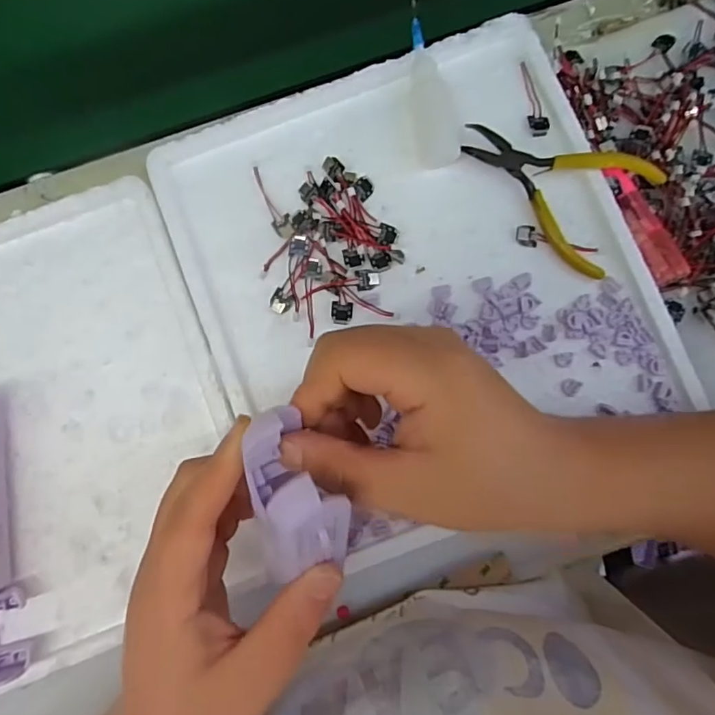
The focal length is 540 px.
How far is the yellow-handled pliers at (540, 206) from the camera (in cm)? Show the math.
Opposite edges: (461, 147), (667, 181)
Real span parallel to the image plane ≈ 12.2 cm
Apparent span = √((667 - 461)² + (181 - 147)²) = 209 px
Distance = focal length × real span / apparent span = 540 × 12.2 / 209 = 31.5 cm
